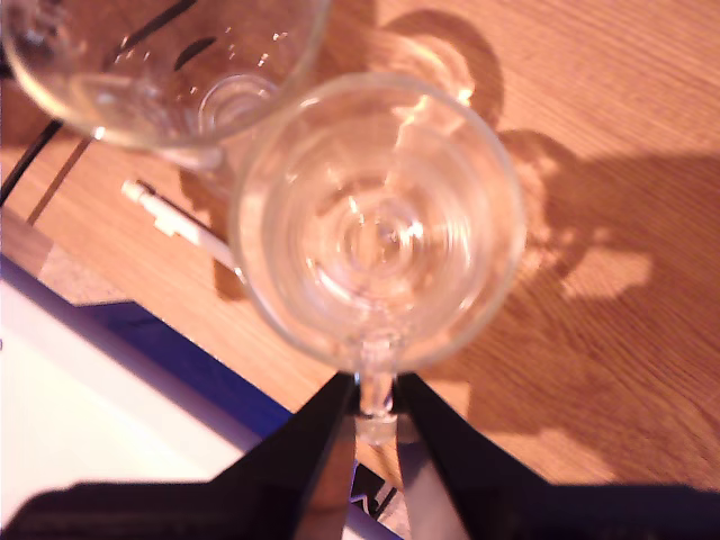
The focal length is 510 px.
Which of the point at (272, 497) or the thin white pen at (179, 219) is the shorter distance from the camera?
=> the point at (272, 497)
The point at (47, 251) is how far from the camera? (in centimeters)
=> approx. 25.2 cm
How far is the thin white pen at (179, 219) located from the point at (673, 185)? (in centimeters)
=> approx. 20.9 cm
the point at (623, 69) further from lens than the point at (375, 451)
Answer yes or no.
=> no
Looking at this photo, what's the depth of the point at (210, 412)? (in centimeters)
=> approx. 24.9 cm
In this picture, how far from the camera is the point at (644, 329)? (in centimeters)
=> approx. 21.0 cm
From this vantage point, how far off is the point at (673, 185)? (in centimeters)
=> approx. 20.4 cm
